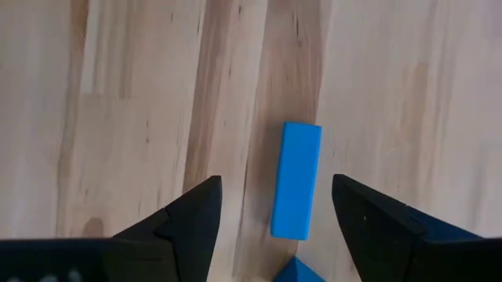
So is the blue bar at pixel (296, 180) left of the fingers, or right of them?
right

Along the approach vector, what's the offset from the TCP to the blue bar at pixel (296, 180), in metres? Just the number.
0.050

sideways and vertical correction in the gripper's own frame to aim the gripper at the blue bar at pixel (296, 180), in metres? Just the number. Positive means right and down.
[0.016, 0.026]

